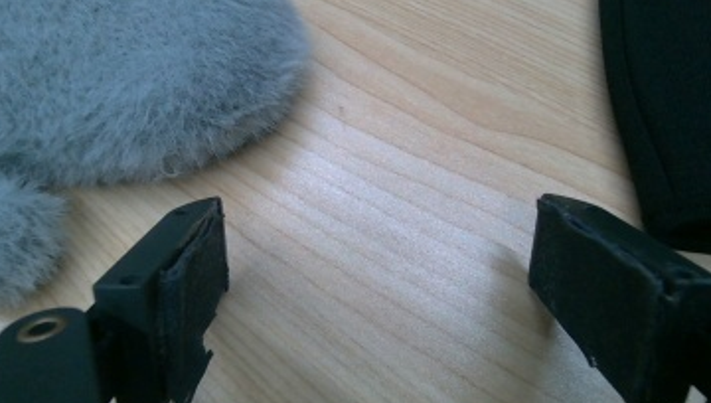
**How far back from the lens is the point at <577, 68>?
Options: 7.0 centimeters | 14.1 centimeters | 1.7 centimeters | 3.5 centimeters**
14.1 centimeters

**The point at <658, 107> is how far from the camera?
Options: 4.3 centimeters | 12.4 centimeters | 2.5 centimeters | 7.3 centimeters**
12.4 centimeters

**distance from camera to the point at <324, 200>?
Options: 20.3 centimeters | 11.5 centimeters | 6.5 centimeters | 3.7 centimeters**
11.5 centimeters

**Estimate the camera's range to the point at <318, 236>.
Options: 17.1 centimeters | 11.0 centimeters | 26.5 centimeters | 7.1 centimeters**
11.0 centimeters

**From where this photo was taken, how far away is the point at <530, 174>?
Options: 6.5 centimeters | 22.4 centimeters | 41.6 centimeters | 12.1 centimeters**
12.1 centimeters

**I need the actual distance from the point at <324, 200> to the point at <318, 236>, not the on-screen one.
Options: 2.2 centimeters | 1.0 centimeters**
1.0 centimeters

**How far is the point at <530, 174> away from the point at <577, 68>?
Options: 1.1 centimeters | 2.3 centimeters | 4.8 centimeters | 10.1 centimeters**
4.8 centimeters

**What depth would a depth sensor at the camera report for the point at <378, 232>?
Options: 11.1 centimeters | 51.3 centimeters | 23.9 centimeters | 110.0 centimeters**
11.1 centimeters

